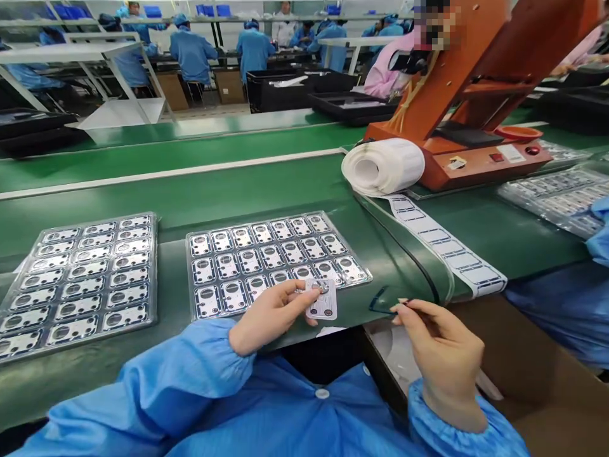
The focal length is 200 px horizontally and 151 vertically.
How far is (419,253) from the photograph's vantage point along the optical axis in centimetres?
45.3

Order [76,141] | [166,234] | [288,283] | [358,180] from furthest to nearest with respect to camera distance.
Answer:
[76,141] > [358,180] > [166,234] > [288,283]

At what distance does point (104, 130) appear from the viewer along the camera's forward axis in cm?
149.1

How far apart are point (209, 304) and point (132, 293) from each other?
138mm

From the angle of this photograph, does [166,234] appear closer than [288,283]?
No

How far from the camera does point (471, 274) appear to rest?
433 millimetres

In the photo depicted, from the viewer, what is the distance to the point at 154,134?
126.2 cm

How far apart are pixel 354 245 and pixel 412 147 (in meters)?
0.325

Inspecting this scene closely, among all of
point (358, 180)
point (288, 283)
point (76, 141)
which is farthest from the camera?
point (76, 141)

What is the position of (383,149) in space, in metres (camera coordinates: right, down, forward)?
(0.174, -0.237, 0.487)

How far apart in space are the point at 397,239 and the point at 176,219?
1.804ft

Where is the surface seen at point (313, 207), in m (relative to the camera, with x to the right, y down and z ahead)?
(0.020, -0.071, 0.531)

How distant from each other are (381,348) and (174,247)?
562 mm

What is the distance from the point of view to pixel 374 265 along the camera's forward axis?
418 millimetres

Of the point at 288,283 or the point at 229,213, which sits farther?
the point at 229,213

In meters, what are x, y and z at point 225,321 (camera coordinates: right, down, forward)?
(-0.102, 0.158, 0.244)

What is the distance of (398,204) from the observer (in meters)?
0.538

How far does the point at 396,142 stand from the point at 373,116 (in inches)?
28.01

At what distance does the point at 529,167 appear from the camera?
2.198ft

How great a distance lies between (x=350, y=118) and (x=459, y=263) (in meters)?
0.966

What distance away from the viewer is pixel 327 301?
0.267 meters

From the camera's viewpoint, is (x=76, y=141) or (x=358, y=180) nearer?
(x=358, y=180)

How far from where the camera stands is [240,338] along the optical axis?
0.208m
